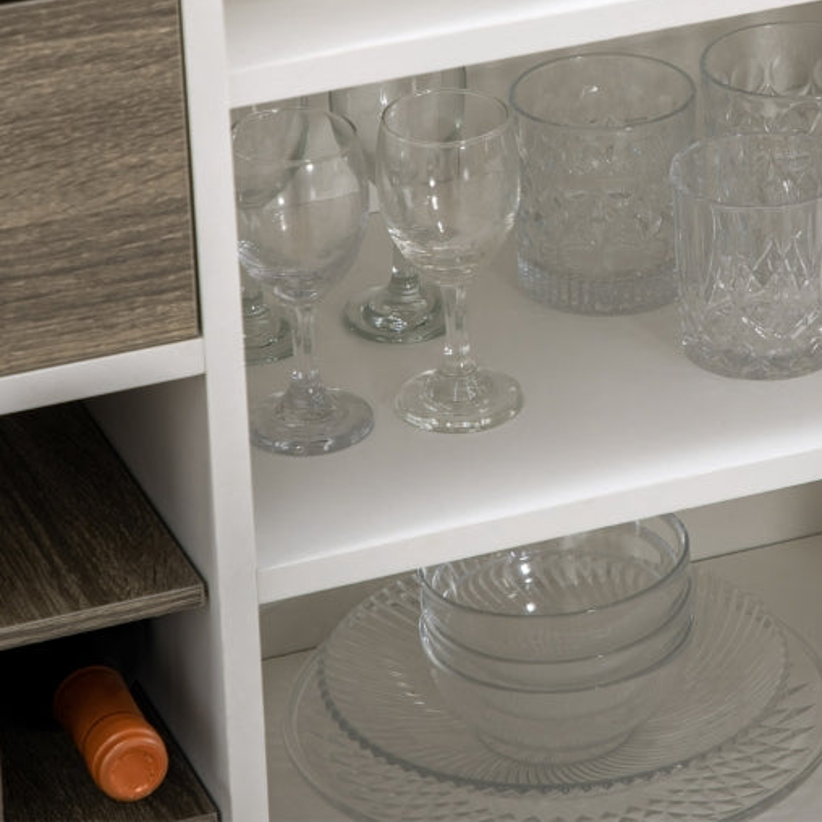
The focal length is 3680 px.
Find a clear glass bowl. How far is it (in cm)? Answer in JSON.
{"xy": [559, 667], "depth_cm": 171.9}
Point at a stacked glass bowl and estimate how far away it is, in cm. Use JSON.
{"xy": [560, 638], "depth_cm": 173.2}
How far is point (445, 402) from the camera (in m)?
1.627
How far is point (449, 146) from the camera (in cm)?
157.1
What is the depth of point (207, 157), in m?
1.432
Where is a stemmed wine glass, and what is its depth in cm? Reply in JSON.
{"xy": [301, 259], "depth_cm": 157.1}
